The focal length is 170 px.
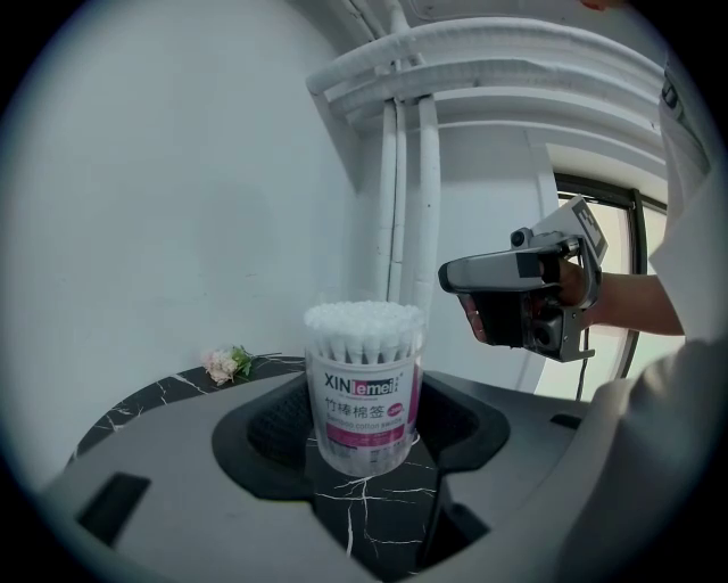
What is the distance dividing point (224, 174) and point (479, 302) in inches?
29.76

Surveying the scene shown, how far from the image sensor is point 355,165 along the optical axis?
1.030 meters

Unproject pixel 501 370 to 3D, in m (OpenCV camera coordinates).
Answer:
(0.750, 0.445, 0.745)

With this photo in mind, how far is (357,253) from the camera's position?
108.6cm

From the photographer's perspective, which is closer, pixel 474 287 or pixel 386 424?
pixel 386 424

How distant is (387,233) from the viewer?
2.516 feet

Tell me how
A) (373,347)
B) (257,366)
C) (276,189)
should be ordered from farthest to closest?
(276,189) → (257,366) → (373,347)

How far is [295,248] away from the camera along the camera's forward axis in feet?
2.417

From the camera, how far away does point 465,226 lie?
0.812 m

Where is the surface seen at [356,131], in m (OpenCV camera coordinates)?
(-0.055, -1.141, 0.981)

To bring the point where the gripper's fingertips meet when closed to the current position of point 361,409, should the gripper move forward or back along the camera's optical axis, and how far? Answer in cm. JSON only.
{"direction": "back", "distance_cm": 4.7}

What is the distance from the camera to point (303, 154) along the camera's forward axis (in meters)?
0.672

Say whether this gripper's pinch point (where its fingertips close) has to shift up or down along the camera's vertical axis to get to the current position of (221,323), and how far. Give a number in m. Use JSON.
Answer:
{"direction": "down", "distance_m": 0.065}

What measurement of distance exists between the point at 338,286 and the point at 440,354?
72.9cm

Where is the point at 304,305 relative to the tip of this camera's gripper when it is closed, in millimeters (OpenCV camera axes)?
(-304, 26, 709)

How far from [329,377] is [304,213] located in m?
0.837

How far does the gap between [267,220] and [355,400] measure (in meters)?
0.730

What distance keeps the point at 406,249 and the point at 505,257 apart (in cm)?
69.2

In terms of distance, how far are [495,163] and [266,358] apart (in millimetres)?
1481

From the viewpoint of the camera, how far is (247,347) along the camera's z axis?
1.889ft

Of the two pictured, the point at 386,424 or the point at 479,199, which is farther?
the point at 479,199

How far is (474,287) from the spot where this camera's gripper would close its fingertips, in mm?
94

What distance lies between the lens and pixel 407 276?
77.0 centimetres

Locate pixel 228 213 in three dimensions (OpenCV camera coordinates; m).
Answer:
(-0.461, -0.258, 0.465)

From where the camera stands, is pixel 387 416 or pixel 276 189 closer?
pixel 387 416

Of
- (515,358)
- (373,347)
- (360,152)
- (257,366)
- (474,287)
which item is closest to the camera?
(373,347)

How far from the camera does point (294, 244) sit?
28.68 inches
